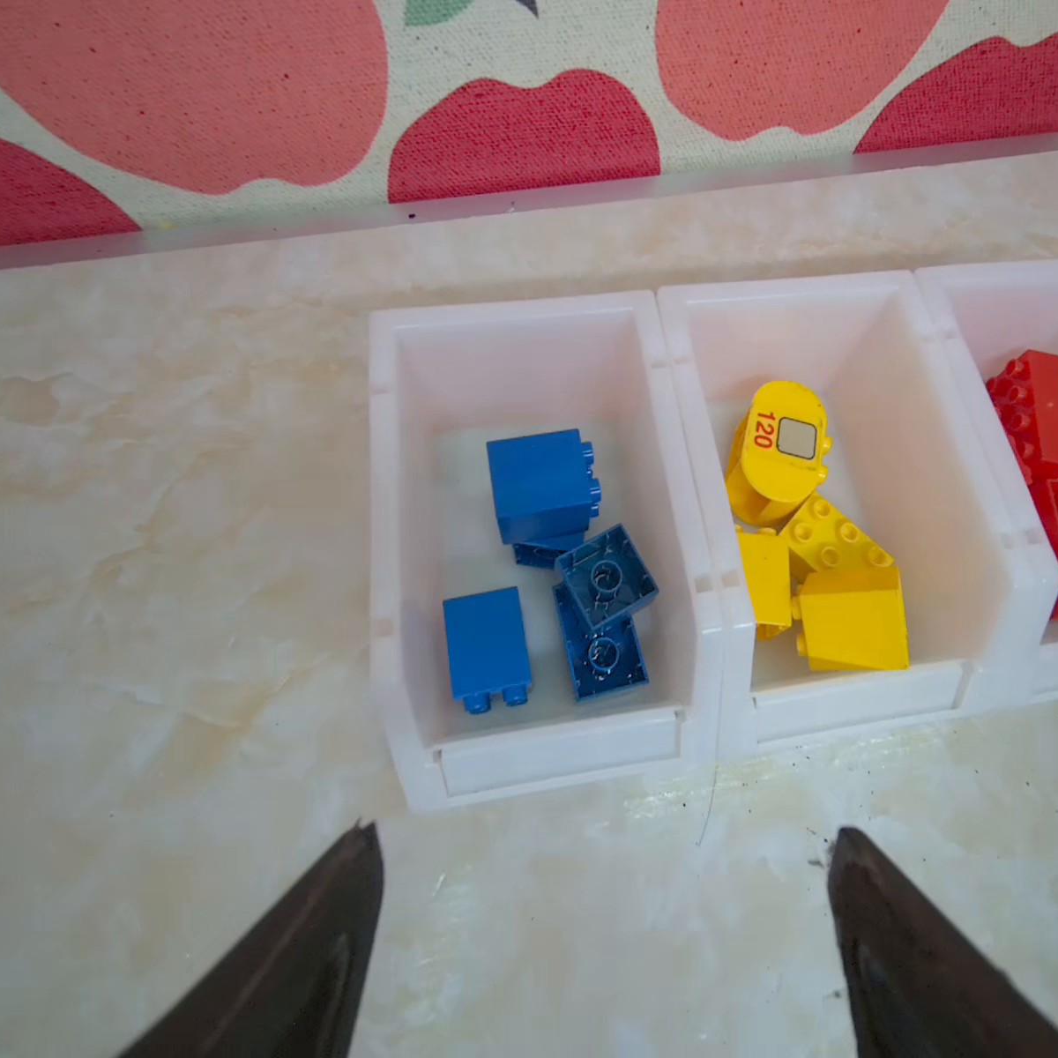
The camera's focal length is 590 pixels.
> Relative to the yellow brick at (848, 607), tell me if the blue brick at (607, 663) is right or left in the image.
left
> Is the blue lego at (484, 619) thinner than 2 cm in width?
no
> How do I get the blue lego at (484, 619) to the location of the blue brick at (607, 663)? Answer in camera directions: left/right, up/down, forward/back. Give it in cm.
right: 5.2 / down: 2.0 / forward: 1.1
